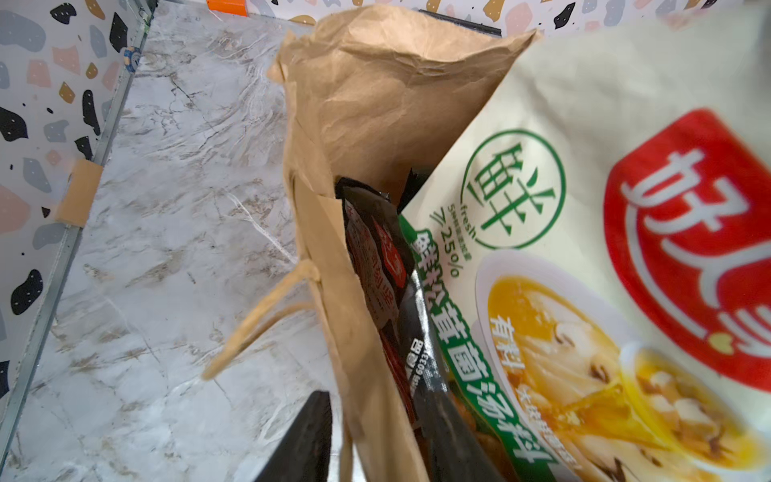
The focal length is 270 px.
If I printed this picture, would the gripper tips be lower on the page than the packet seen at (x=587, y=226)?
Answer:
Yes
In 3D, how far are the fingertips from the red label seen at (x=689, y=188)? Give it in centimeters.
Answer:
10.2 centimeters
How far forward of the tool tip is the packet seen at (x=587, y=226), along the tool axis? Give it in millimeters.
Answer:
15 millimeters
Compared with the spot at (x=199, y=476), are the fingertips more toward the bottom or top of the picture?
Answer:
Top
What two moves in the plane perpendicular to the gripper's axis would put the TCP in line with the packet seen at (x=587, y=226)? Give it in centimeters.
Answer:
Right by 6.3 centimeters and up by 5.7 centimeters
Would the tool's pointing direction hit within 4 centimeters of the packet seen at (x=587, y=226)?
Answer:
No
